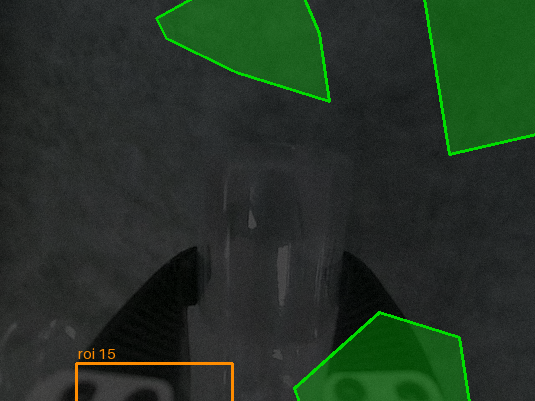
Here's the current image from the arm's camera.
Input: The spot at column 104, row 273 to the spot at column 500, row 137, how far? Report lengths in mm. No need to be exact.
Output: 142 mm
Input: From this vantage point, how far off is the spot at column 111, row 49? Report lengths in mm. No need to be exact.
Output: 115 mm
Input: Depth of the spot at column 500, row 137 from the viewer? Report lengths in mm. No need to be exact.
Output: 122 mm
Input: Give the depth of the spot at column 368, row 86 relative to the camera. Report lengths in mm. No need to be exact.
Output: 118 mm
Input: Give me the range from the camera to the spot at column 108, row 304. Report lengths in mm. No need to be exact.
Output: 139 mm
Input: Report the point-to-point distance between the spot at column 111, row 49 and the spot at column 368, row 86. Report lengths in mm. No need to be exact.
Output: 79 mm
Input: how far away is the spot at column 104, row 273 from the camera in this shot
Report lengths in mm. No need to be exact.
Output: 135 mm
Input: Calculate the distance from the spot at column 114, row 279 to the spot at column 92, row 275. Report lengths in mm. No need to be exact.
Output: 8 mm
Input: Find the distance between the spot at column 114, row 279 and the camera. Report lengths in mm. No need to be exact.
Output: 136 mm
